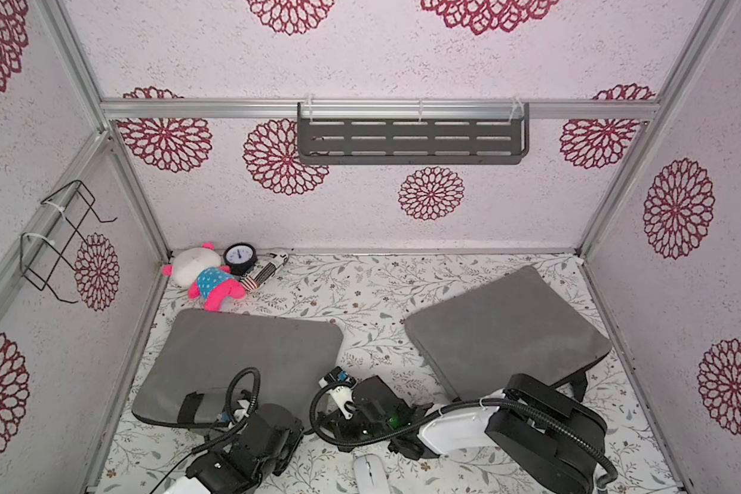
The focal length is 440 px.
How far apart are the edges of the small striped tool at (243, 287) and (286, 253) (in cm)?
14.8
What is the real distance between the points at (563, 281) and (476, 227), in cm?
26.9
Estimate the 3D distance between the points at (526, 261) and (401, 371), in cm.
50.2
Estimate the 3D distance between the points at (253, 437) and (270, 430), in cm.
2.7
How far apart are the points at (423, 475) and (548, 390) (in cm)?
40.4
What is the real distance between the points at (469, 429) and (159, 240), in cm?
98.1
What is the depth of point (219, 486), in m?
0.590
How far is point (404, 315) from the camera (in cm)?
110.4
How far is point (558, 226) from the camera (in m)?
1.232
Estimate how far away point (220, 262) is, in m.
1.150
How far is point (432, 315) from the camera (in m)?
1.067
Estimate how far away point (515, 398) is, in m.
0.564
